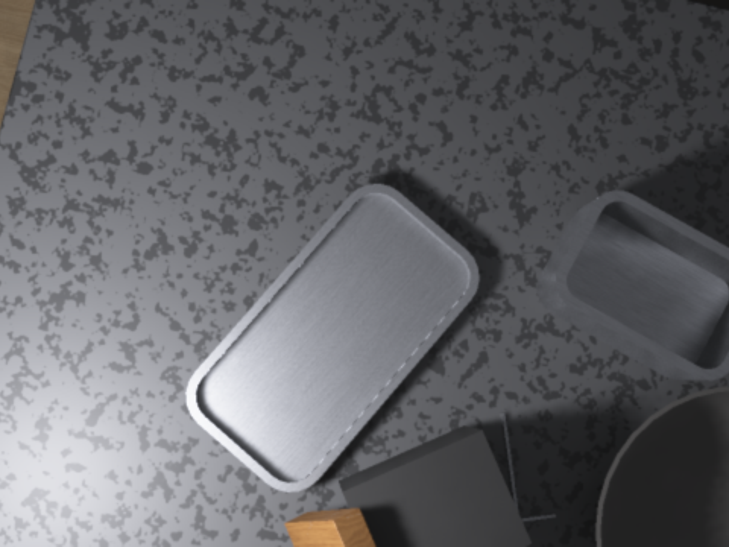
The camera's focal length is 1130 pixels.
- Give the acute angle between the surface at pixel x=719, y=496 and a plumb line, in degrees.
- 90 deg
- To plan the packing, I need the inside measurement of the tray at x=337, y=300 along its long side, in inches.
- 7.8 in
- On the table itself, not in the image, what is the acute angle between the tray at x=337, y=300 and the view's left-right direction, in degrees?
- 49 deg
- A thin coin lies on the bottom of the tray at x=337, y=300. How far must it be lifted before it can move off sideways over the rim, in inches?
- 0.4 in
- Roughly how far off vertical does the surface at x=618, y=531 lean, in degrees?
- 42 deg
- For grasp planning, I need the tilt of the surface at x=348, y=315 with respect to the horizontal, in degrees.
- 0 deg
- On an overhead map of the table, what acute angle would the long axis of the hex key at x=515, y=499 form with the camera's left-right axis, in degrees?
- 83 deg
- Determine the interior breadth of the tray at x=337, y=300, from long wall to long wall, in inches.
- 3.9 in
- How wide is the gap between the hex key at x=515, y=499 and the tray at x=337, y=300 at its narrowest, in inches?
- 2.6 in
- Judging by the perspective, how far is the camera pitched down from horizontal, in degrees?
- 84 deg
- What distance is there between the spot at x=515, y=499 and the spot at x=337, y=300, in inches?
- 7.2 in
